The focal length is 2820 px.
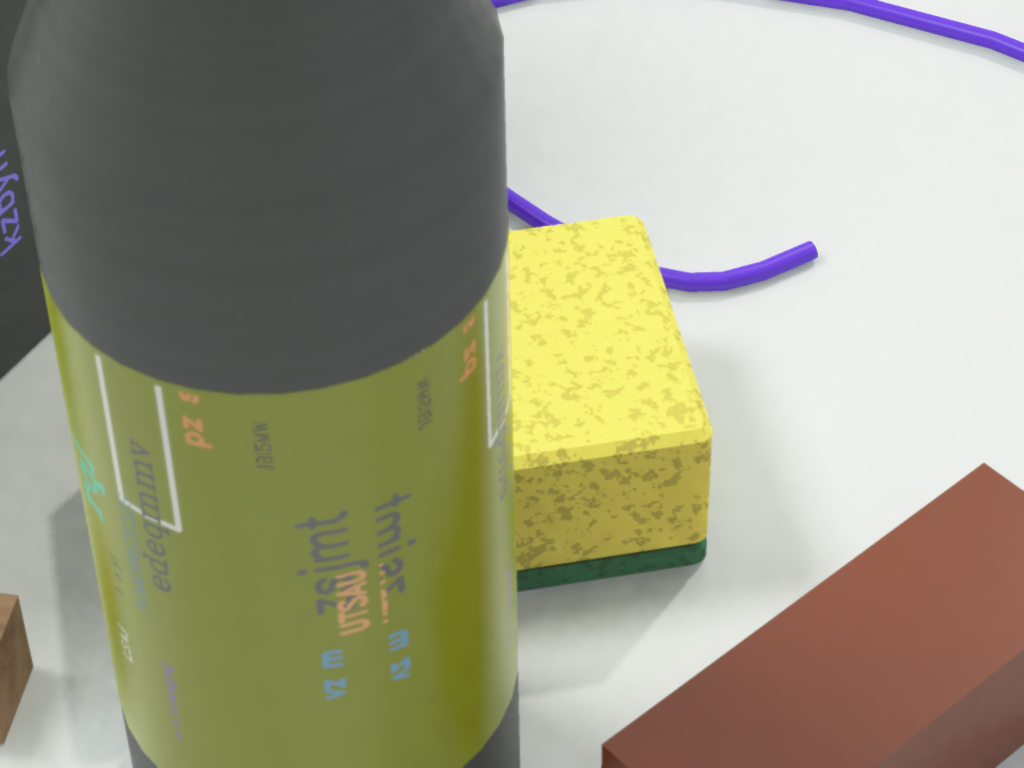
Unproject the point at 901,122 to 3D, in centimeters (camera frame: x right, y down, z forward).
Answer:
(9.7, -6.5, 70.5)

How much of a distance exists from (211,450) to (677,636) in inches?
6.88

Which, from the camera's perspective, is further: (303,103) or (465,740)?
(465,740)

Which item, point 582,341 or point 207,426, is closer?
point 207,426

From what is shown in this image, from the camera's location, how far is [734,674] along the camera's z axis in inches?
21.16

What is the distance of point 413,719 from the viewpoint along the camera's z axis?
1.630 ft

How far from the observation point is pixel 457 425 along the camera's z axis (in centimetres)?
45.6

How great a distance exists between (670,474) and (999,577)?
7.1 cm

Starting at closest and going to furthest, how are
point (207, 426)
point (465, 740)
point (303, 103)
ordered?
point (303, 103)
point (207, 426)
point (465, 740)

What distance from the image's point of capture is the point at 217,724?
493 millimetres

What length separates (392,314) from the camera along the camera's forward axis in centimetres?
42.7

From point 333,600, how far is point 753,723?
0.333ft

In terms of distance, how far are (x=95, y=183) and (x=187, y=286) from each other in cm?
2.0

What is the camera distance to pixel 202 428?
0.438 meters

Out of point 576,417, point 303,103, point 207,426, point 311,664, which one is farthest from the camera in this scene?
point 576,417

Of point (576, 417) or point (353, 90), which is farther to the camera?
point (576, 417)

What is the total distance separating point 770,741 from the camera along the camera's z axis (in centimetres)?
52.6

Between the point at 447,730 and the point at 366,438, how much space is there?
8.4 cm

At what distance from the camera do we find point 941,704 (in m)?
0.532

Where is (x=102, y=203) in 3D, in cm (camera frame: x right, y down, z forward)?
(-6.0, -2.6, 41.1)

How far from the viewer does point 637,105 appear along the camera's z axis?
28.02 inches

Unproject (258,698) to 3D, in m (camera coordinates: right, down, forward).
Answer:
(-0.044, 0.054, 0.484)

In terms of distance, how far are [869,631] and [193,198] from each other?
195 mm
